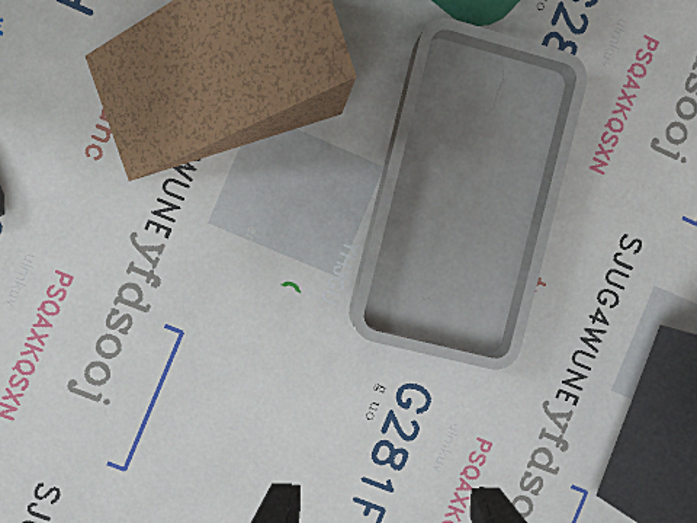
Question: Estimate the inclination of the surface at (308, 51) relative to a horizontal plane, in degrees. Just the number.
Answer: 30

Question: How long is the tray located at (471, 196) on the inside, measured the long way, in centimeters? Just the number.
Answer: 10.0

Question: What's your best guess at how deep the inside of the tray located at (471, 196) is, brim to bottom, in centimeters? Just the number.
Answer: 0.8

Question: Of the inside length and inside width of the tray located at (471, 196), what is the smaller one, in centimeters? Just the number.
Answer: 5.0

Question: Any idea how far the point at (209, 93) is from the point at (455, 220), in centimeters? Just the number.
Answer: 8.9

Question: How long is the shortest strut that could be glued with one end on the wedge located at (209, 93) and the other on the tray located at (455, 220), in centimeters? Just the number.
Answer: 1.8

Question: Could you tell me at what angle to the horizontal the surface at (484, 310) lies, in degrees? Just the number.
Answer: 0

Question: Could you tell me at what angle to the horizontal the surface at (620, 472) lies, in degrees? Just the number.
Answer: 72

